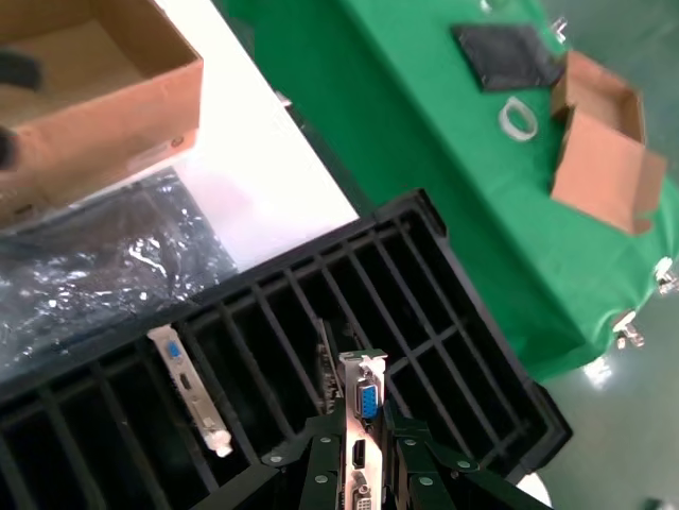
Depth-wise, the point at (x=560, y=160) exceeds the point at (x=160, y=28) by 40.4 cm.
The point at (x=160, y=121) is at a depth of 47.8 cm.
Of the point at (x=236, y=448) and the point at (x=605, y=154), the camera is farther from the point at (x=605, y=154).
